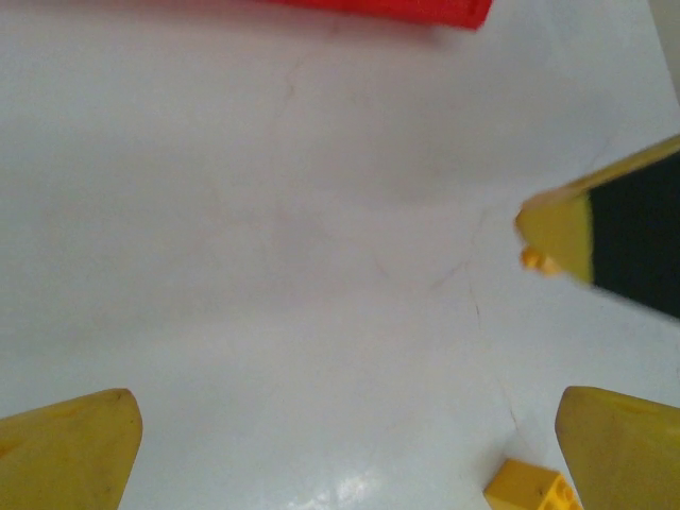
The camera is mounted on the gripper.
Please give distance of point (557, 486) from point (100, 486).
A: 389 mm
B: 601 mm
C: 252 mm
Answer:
C: 252 mm
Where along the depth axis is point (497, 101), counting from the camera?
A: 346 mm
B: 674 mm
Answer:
A: 346 mm
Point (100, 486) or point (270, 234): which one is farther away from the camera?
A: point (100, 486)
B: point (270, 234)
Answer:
B: point (270, 234)
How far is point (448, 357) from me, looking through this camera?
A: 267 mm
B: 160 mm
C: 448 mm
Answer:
A: 267 mm
